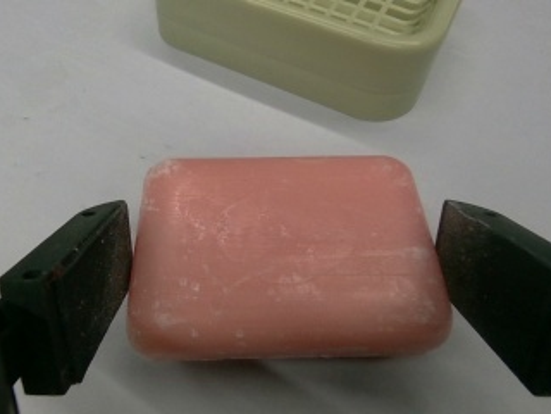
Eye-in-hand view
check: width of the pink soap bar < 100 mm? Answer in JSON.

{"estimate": true}

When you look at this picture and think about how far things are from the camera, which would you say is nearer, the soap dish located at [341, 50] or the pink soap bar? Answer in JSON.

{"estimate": "pink soap bar"}

